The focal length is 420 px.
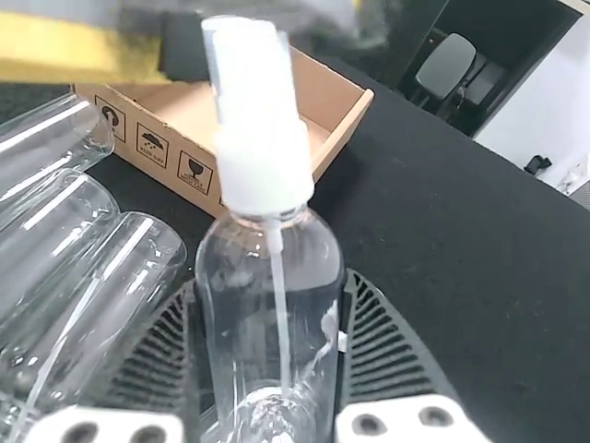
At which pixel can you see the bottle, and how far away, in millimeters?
(263, 249), 100 millimeters

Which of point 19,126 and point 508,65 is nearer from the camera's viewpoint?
point 19,126

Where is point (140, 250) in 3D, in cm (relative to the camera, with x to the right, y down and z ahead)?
(-7.5, 1.7, 20.9)

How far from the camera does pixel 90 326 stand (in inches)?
7.25

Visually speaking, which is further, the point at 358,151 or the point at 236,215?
the point at 358,151

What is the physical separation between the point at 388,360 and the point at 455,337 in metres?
0.195

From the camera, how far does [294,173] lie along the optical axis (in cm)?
9.1

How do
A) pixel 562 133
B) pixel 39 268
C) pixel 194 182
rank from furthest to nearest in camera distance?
pixel 562 133
pixel 194 182
pixel 39 268

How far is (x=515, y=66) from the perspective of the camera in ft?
4.423

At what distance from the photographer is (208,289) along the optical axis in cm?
10.7

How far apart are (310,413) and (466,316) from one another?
0.612 ft

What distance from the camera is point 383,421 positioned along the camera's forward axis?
0.075 meters

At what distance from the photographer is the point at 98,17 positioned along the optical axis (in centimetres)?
8.3

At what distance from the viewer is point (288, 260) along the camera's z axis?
100mm

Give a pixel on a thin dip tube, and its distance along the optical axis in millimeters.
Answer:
(280, 305), 103 millimeters

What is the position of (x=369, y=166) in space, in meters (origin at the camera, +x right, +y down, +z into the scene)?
(0.063, -0.040, 0.331)

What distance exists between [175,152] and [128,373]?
174mm

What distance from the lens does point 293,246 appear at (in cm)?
10.0

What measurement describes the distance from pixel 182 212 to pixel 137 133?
0.053 meters
